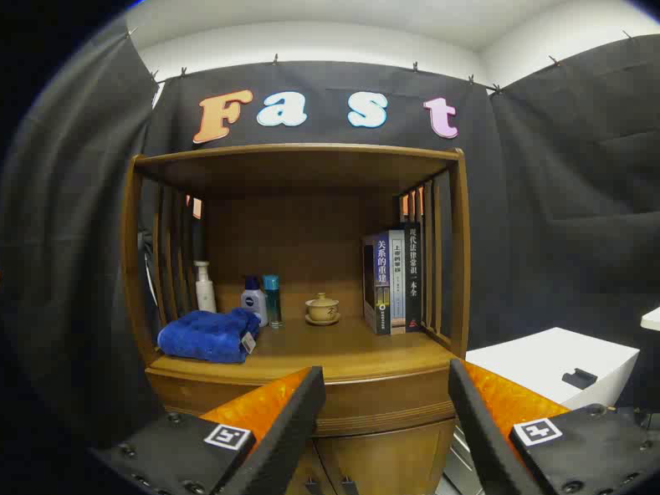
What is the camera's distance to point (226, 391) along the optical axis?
14.48 inches

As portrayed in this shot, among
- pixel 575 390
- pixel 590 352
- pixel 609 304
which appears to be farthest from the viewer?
pixel 609 304

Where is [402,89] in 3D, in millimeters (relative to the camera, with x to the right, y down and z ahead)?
(339, -1000, 1218)

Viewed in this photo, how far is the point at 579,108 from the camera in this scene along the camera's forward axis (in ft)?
2.345

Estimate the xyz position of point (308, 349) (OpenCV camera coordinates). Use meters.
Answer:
(-0.050, 0.227, 0.503)

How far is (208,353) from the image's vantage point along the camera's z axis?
404mm

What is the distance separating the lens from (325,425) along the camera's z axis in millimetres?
374

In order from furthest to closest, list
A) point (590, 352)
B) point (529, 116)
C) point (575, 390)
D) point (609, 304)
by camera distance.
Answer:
point (529, 116), point (609, 304), point (590, 352), point (575, 390)

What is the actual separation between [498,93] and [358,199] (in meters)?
1.465

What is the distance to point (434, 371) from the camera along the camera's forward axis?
1.243 feet

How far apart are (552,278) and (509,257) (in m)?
0.265

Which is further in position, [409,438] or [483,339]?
[483,339]

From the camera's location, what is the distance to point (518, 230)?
1137mm

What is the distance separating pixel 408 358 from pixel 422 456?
0.947 feet

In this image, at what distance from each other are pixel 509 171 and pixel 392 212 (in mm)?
951

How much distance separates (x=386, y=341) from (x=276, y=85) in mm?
1368

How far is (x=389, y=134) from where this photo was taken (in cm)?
118.3

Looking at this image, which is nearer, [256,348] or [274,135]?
[256,348]

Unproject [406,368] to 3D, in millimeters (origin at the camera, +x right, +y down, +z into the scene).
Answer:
(115, 223, 386)

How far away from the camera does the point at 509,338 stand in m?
1.127

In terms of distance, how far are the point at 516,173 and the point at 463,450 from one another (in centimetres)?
142.1

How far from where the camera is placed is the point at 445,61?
1368 millimetres

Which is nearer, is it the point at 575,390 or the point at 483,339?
the point at 575,390
